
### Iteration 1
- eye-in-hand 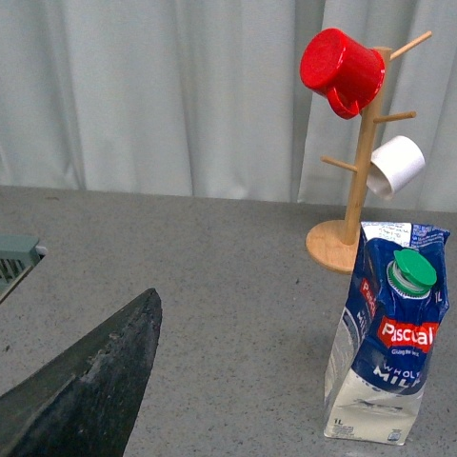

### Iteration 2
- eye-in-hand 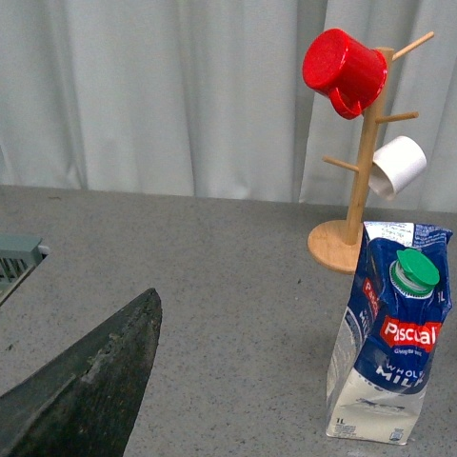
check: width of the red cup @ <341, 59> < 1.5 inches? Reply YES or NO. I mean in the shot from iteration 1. NO
